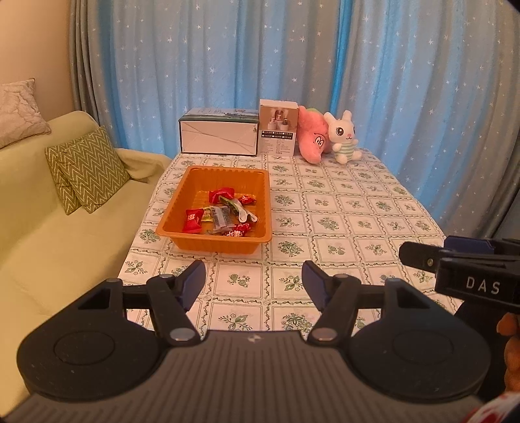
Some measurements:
Q1. Which object, the table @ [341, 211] or the white rabbit plush @ [343, 138], has more distance to the camera?
A1. the white rabbit plush

Q2. how far is it the yellow-green sofa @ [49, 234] to the white carton @ [219, 137]
A2. 98.0 centimeters

Q3. Please estimate how far the white rabbit plush @ [343, 138] lies from the smaller box @ [279, 130].
A3. 23.4 centimeters

Q4. In the real world, how wide is the pink plush @ [312, 140]?
A4. 11.8 centimeters

